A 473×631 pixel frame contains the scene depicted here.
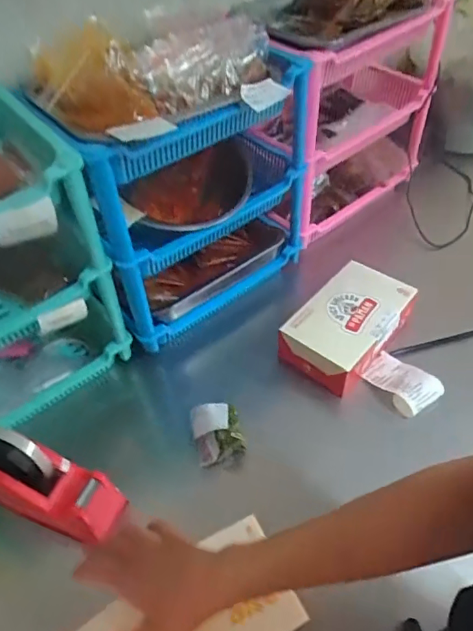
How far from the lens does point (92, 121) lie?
0.515m

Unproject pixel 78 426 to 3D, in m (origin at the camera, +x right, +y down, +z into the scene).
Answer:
(-0.265, 0.186, 0.843)

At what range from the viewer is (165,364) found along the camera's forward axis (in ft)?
2.541

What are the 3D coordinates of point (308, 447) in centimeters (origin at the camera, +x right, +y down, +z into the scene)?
(12.9, 23.7, 90.3)

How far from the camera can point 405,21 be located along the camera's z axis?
0.650 meters

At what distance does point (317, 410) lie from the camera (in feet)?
2.853

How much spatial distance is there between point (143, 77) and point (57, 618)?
2.172 feet

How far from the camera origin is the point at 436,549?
36.3 cm

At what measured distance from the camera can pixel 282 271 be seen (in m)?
0.799

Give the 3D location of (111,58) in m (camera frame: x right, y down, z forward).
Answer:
(-0.125, -0.258, 0.507)

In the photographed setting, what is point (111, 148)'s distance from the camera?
1.606ft

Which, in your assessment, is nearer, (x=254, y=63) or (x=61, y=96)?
(x=61, y=96)

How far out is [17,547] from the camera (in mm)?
649

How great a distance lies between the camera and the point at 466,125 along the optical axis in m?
0.940

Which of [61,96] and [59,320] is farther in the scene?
[59,320]

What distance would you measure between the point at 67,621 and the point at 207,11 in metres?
0.787

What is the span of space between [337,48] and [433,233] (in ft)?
1.627

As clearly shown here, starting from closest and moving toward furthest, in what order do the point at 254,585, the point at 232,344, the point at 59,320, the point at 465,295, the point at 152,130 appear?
the point at 254,585 < the point at 152,130 < the point at 59,320 < the point at 232,344 < the point at 465,295

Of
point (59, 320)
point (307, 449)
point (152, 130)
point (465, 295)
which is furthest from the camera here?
point (465, 295)

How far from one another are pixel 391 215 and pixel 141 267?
558 mm

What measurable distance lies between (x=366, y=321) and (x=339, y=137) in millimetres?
354

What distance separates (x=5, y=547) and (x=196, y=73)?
620mm

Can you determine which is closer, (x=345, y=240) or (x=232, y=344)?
(x=232, y=344)
